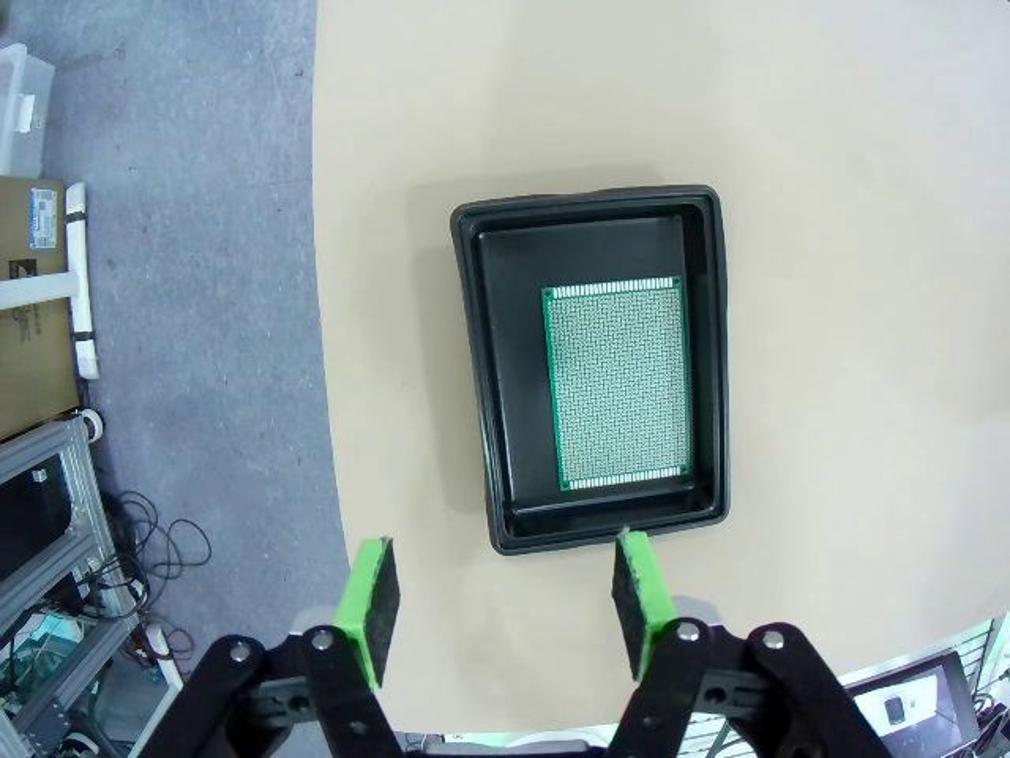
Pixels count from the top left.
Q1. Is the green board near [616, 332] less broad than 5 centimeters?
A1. no

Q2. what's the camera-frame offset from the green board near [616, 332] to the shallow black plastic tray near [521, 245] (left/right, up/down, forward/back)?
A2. left: 5.3 centimeters, up: 4.5 centimeters and back: 1.4 centimeters

